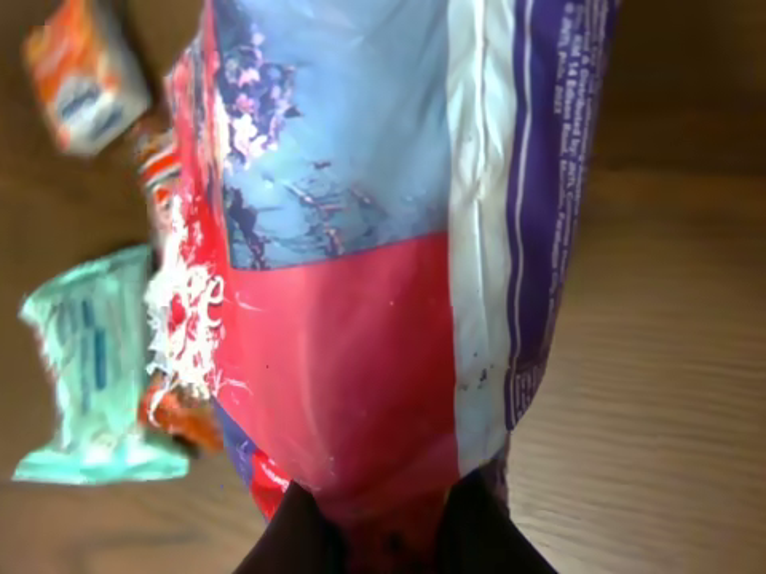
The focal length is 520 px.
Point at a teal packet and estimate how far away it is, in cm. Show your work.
Position in the image: (83, 311)
Edges: (66, 273), (103, 484)
Span in pixels = sqrt((103 - 66)^2 + (484 - 273)^2) = 214 px
Real span: about 11.2 cm
Depth = focal length * real span / span in pixels = 520 * 11.2 / 214 = 27.2 cm
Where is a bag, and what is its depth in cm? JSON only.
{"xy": [385, 117], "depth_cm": 6.2}
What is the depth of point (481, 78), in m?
0.065
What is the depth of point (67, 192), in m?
0.321
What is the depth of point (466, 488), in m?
0.070
